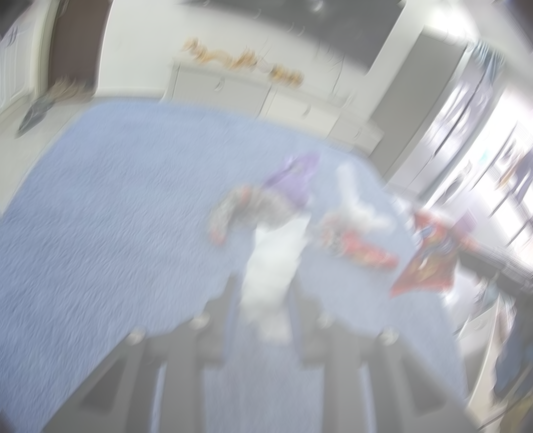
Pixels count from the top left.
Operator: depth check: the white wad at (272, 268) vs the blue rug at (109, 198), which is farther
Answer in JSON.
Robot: {"answer": "blue rug"}
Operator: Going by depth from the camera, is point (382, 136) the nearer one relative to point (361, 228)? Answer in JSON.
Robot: {"answer": false}
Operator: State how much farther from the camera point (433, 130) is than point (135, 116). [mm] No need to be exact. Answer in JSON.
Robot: {"answer_mm": 1068}
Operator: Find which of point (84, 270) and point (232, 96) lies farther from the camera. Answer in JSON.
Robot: {"answer": "point (232, 96)"}
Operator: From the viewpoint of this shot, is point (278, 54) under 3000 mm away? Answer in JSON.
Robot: {"answer": true}
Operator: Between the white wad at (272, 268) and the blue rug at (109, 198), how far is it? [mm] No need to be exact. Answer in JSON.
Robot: {"answer_mm": 164}
